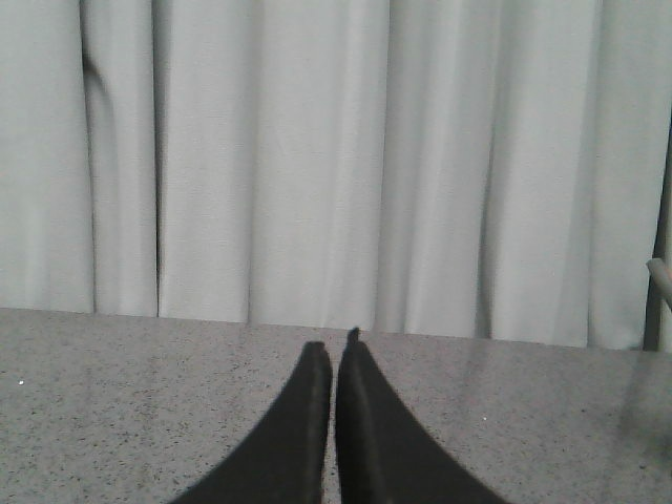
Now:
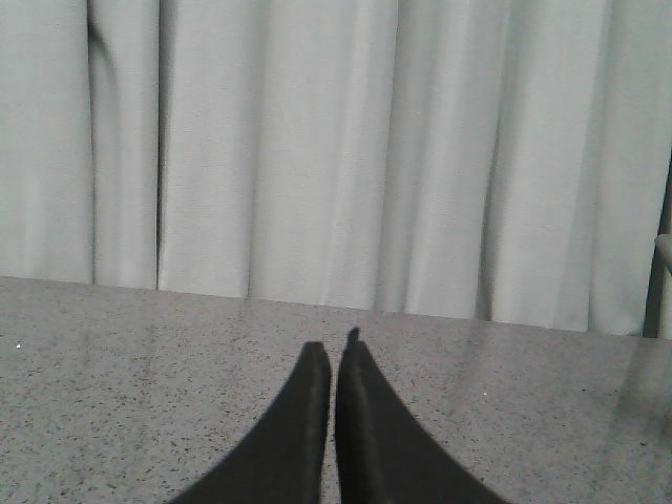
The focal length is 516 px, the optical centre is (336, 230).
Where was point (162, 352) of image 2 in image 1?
[163, 384]
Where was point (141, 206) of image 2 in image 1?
[140, 234]
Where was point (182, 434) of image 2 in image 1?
[183, 471]
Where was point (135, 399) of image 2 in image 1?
[137, 435]
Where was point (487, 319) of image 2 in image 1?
[487, 337]
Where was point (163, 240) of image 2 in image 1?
[162, 268]
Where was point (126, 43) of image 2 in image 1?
[122, 76]
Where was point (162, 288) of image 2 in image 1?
[162, 315]
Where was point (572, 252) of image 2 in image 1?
[569, 268]
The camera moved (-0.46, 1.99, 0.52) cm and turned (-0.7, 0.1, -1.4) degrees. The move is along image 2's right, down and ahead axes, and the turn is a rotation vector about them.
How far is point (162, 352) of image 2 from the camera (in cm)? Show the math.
In image 1: (163, 384)
Lens distortion: small
Without the rotation = (163, 384) rotated by (0.7, -0.1, 1.4) degrees = (159, 373)
Shift in y = 373 - 352 = 21 px
Pixels from centre = 373 - 230 = 143 px
Depth = (focal length * move down - pixels from centre * move ahead) / shift = (516 * 1.99 - 143 * 0.52) / 21 = (1026.84 - 74.36) / 21 = 952.48 / 21 = 45.4 cm
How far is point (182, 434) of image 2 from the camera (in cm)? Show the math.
In image 1: (183, 471)
Lens distortion: small
Without the rotation = (183, 471) rotated by (0.7, -0.1, 1.4) degrees = (177, 460)
Shift in y = 460 - 434 = 26 px
Pixels from centre = 460 - 230 = 230 px
Depth = (focal length * move down - pixels from centre * move ahead) / shift = (516 * 1.99 - 230 * 0.52) / 26 = (1026.84 - 119.6) / 26 = 907.24 / 26 = 34.9 cm
